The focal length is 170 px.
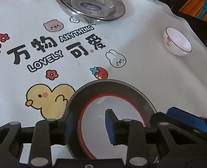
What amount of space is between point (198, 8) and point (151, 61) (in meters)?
0.86

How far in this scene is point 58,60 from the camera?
0.26 m

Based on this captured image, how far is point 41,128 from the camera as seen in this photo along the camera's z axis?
87 mm

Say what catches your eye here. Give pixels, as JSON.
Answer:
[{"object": "steel plate", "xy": [110, 88]}]

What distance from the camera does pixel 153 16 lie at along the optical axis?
1.549 feet

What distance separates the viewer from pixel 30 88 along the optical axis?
0.699ft

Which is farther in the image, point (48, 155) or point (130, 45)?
point (130, 45)

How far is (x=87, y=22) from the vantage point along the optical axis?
13.13 inches

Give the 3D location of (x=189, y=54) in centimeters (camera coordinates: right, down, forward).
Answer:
(25.5, -8.2, 44.1)

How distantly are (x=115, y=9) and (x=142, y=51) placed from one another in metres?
0.11

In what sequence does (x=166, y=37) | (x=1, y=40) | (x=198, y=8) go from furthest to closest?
(x=198, y=8), (x=166, y=37), (x=1, y=40)

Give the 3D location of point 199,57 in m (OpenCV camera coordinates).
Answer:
(0.303, -0.078, 0.461)

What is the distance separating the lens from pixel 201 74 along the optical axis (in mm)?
412

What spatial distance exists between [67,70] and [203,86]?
33.8 centimetres

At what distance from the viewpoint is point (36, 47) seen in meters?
0.25

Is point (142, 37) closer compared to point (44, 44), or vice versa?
point (44, 44)

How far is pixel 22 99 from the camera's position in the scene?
201mm

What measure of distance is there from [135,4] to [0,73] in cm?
43.0
